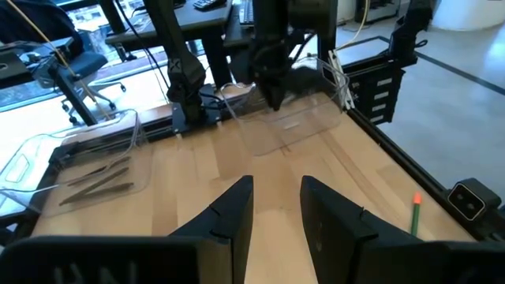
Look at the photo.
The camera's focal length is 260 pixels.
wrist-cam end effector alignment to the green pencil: Right by 0.262 m; down by 0.167 m
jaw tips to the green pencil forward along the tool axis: 0.274 m
